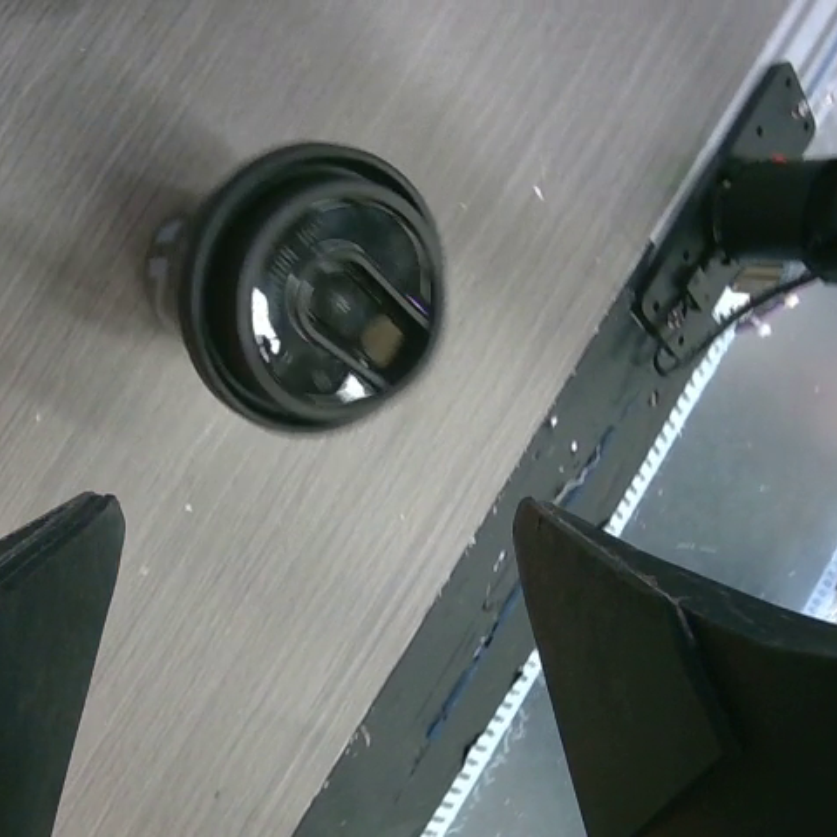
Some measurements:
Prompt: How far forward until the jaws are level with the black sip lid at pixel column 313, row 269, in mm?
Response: 76 millimetres.

